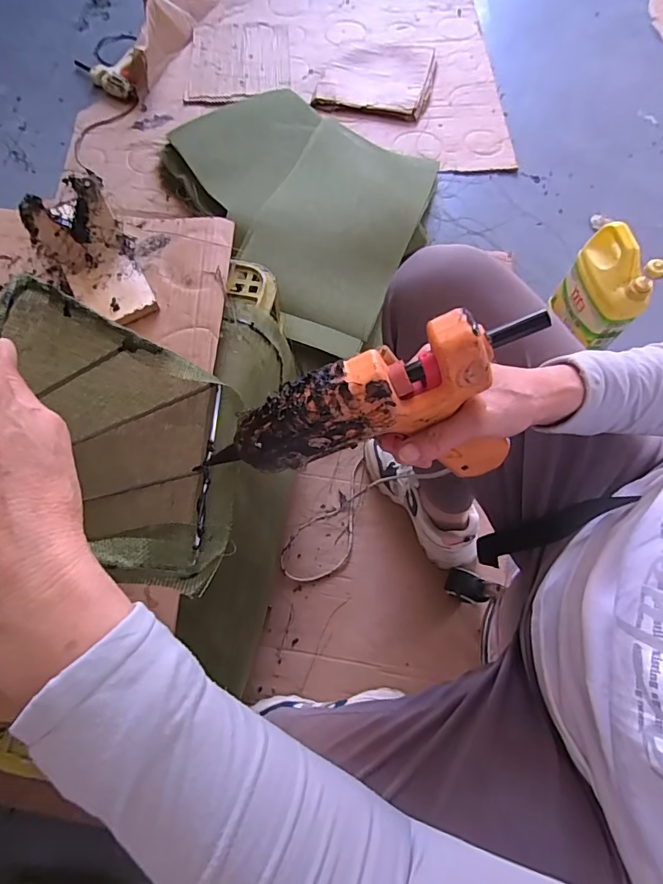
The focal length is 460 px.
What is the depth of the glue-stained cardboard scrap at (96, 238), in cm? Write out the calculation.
Opposite edges: (64, 177), (132, 320)
Actual size ~ 17.5 cm
Size in pixels = sqrt((132 - 64)**2 + (320 - 177)**2) = 158 px
Depth = focal length * actual size / size in pixels = 460 * 17.5 / 158 = 50.9 cm
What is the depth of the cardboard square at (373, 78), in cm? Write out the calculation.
Opposite edges: (320, 70), (432, 86)
Actual size ~ 29.5 cm
Size in pixels = sqrt((432 - 320)**2 + (86 - 70)**2) = 113 px
Depth = focal length * actual size / size in pixels = 460 * 29.5 / 113 = 120.1 cm
